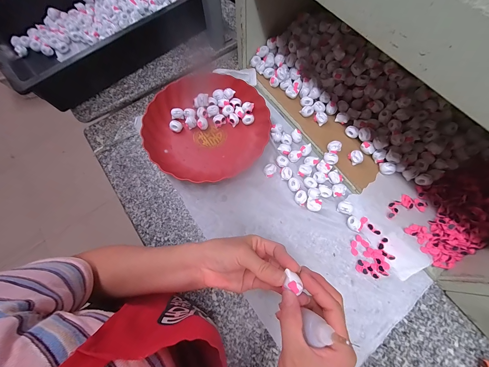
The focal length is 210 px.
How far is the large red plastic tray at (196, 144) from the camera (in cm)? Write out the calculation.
Opposite edges: (140, 130), (270, 130)
Physical size: about 26.9 cm
Size in the image = 270 - 140 = 130 px
Depth = focal length * physical size / size in the image = 210 * 26.9 / 130 = 43.5 cm
